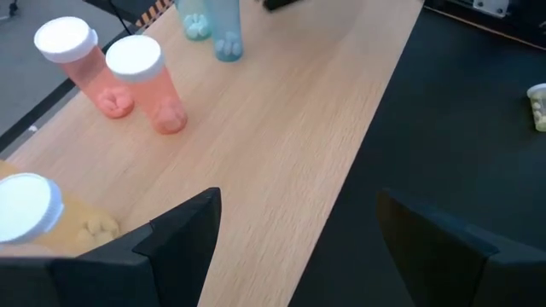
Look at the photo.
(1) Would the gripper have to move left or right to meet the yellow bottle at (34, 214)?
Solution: Left.
